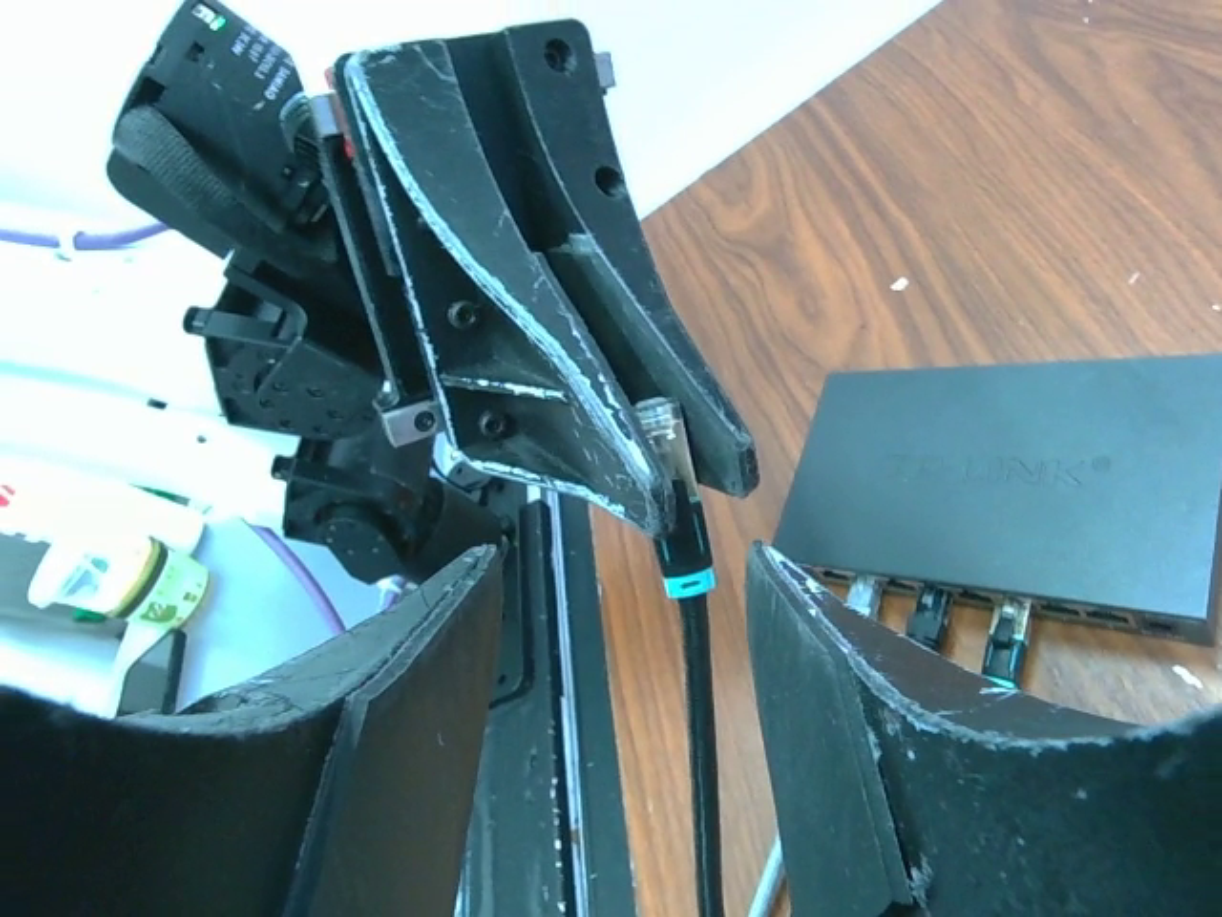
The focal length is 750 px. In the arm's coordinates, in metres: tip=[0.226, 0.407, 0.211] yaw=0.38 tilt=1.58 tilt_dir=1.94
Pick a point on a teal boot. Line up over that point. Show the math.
Teal boot: at (686, 575)
Spot straight below the gripper: (678, 606)
Offset right in the image: about 0.004 m
Offset up in the image: about 0.005 m
Image right, in the arm's axes = (cos(yaw), sin(yaw)) = (cos(0.38), sin(0.38)) = (0.929, 0.371)
Image up, in the arm's axes = (-sin(yaw), cos(yaw)) = (-0.371, 0.929)
Move = offset right * image right + offset up * image up = 0.004 * (0.929, 0.371) + 0.005 * (-0.371, 0.929) = (0.002, 0.006) m
Goal = tip + move = (0.226, 0.407) + (0.002, 0.006) = (0.228, 0.413) m
Distance to move = sqrt(0.002^2 + 0.006^2) = 0.006 m
Lined up before moving (within 0.02 m)? 0.006 < 0.02, so yes
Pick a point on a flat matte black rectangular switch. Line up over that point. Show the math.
Flat matte black rectangular switch: at (1032, 469)
Spot straight below the gripper: (678, 606)
Offset right in the image: about 0.073 m
Offset up in the image: about 0.100 m
Image right, in the arm's axes = (cos(yaw), sin(yaw)) = (cos(0.38), sin(0.38)) = (0.929, 0.371)
Image up, in the arm's axes = (-sin(yaw), cos(yaw)) = (-0.371, 0.929)
Move = offset right * image right + offset up * image up = 0.073 * (0.929, 0.371) + 0.100 * (-0.371, 0.929) = (0.031, 0.120) m
Goal = tip + move = (0.226, 0.407) + (0.031, 0.120) = (0.257, 0.527) m
Distance to move = sqrt(0.031^2 + 0.120^2) = 0.124 m
Lined up before moving (within 0.02 m)? 0.124 >= 0.02, so no
